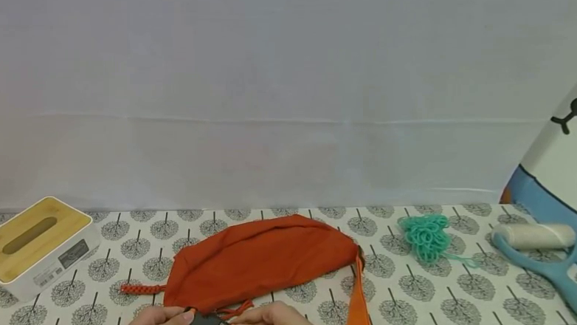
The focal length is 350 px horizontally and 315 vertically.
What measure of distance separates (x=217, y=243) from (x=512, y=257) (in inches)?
18.07

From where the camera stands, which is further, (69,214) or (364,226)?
(364,226)

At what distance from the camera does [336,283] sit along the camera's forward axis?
1.780 feet

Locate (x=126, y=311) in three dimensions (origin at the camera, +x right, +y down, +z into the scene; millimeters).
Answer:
(-231, 238, 457)

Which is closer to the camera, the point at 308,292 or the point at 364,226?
the point at 308,292

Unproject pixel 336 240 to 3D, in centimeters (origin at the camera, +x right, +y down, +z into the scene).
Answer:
(7.6, 14.0, 57.9)

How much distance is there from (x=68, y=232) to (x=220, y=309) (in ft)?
0.870

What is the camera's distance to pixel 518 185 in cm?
72.5

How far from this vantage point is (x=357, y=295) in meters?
0.507

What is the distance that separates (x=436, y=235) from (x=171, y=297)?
1.369 ft

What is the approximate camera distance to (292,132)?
0.570 m

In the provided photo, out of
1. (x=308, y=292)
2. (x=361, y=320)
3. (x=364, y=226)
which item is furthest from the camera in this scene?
(x=364, y=226)

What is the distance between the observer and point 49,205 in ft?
1.726

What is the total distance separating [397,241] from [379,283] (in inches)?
4.07

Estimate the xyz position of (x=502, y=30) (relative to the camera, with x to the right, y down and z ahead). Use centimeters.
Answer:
(27.1, -18.6, 54.0)

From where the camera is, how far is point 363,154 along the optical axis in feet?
2.015

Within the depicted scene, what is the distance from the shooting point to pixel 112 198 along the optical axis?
58.9 cm

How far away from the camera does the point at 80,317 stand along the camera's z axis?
43.6 cm

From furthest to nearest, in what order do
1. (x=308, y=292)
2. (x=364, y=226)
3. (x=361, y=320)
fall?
(x=364, y=226), (x=308, y=292), (x=361, y=320)

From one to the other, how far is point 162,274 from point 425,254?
16.22 inches

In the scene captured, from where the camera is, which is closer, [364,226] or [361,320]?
[361,320]

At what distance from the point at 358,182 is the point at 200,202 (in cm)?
28.6

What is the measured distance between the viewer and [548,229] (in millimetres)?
619
